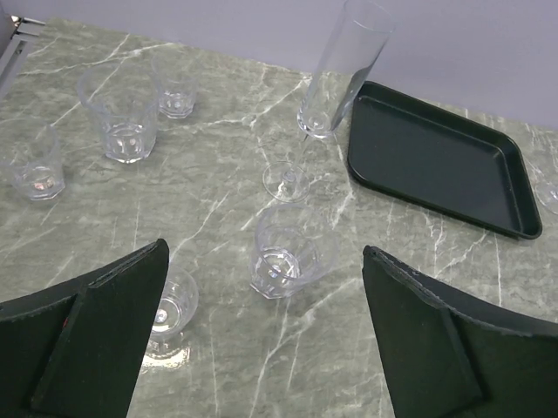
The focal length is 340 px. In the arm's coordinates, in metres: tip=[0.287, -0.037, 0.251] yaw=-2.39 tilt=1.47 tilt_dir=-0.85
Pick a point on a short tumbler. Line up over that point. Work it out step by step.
Short tumbler: pixel (30, 156)
Going straight down, the gripper lands at: (206, 354)
Error right in the picture ≈ -0.229 m
Error up in the picture ≈ 0.195 m
Picture right, in the arm's axes = (cos(yaw), sin(yaw)) = (cos(-2.39), sin(-2.39)) = (-0.731, -0.683)
Picture up, in the arm's axes = (-sin(yaw), cos(yaw)) = (0.683, -0.731)
Move = error right × picture right + error up × picture up = -0.229 × (-0.731, -0.683) + 0.195 × (0.683, -0.731) = (0.301, 0.014) m
Target = tip + move = (0.287, -0.037) + (0.301, 0.014) = (0.588, -0.023) m
Distance to move = √(0.301² + 0.014²) = 0.301 m
Lined up to begin with (within 0.02 m)? 0.301 ≥ 0.02, so no
